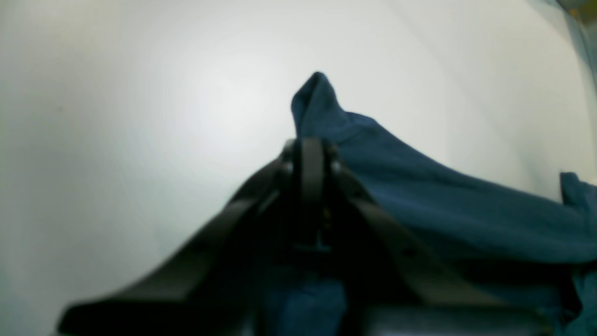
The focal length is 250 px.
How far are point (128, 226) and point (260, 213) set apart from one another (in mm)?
120

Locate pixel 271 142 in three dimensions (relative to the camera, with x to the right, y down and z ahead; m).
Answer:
(-0.025, -0.022, 0.200)

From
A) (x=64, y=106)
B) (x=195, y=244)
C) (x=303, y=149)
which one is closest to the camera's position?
(x=195, y=244)

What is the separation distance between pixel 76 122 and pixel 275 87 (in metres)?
0.14

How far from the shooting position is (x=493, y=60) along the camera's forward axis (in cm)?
34.3

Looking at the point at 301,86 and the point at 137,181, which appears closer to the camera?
the point at 137,181

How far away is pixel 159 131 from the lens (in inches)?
6.78

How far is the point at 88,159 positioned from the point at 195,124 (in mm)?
67

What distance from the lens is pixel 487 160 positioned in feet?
0.95

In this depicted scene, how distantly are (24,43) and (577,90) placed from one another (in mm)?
691

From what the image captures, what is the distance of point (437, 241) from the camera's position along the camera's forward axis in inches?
7.62

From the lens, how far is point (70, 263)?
0.460ft

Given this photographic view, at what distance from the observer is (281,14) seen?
0.763ft

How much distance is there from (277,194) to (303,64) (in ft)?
0.56

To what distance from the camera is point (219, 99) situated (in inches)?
7.58

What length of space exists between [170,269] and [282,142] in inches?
6.03

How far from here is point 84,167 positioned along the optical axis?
15.3 centimetres

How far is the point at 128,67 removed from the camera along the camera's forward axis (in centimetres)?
17.5

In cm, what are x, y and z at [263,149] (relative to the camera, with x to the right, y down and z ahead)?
(-3.1, -1.7, 19.6)

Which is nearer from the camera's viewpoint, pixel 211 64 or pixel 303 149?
pixel 303 149

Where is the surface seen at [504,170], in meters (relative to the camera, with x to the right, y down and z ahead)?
(0.238, 0.000, 0.298)

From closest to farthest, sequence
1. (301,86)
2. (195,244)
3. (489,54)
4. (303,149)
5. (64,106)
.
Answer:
(195,244) → (303,149) → (64,106) → (301,86) → (489,54)

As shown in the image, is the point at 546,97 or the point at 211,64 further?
the point at 546,97
